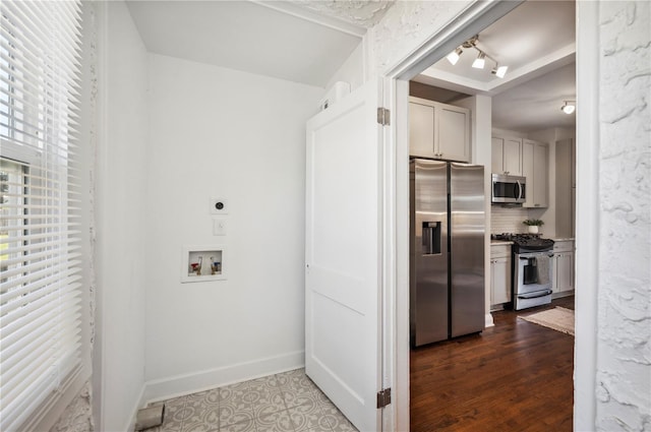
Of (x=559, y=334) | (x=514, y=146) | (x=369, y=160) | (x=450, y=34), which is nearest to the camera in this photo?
(x=450, y=34)

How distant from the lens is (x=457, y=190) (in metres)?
2.97

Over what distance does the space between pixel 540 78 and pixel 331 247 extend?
2940mm

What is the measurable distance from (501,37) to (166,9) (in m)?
2.39

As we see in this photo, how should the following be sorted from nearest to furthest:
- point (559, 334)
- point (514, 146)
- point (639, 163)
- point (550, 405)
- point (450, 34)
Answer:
point (639, 163)
point (450, 34)
point (550, 405)
point (559, 334)
point (514, 146)

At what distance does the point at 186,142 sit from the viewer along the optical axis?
6.93 feet

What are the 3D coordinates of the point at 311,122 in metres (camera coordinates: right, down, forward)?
(-0.11, -0.72, 2.24)

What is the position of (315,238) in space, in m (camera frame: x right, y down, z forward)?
(-0.07, 0.17, 2.19)

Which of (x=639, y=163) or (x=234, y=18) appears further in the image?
(x=234, y=18)

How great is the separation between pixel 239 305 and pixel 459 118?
2.95 m

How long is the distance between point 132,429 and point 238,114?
2.13m

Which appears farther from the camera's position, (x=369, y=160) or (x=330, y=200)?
(x=330, y=200)

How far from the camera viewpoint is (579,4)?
2.61ft

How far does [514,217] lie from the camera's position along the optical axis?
4750 millimetres

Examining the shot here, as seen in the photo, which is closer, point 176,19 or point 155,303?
point 176,19

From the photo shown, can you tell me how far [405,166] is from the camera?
165cm

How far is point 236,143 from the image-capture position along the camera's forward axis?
7.38 ft

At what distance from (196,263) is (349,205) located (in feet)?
4.01

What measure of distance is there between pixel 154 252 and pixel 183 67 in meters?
1.33

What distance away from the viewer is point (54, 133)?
0.98 meters

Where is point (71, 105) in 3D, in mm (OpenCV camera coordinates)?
(-914, -399, 1054)

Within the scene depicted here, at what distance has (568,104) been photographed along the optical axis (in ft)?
11.9

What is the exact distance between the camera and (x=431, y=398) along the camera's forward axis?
2.05 meters
